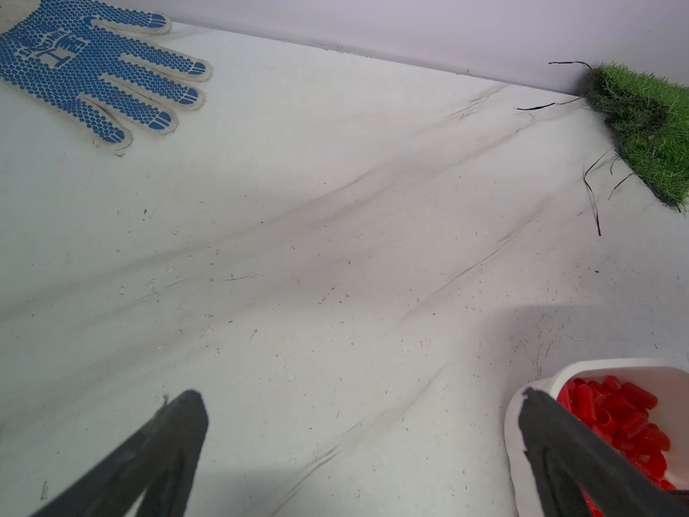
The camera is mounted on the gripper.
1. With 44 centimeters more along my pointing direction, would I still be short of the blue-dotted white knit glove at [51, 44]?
no
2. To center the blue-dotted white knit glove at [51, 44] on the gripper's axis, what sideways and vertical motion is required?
left: 300 millimeters; up: 96 millimeters
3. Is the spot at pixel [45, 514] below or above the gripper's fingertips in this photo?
below
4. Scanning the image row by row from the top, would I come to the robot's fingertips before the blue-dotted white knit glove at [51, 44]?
no
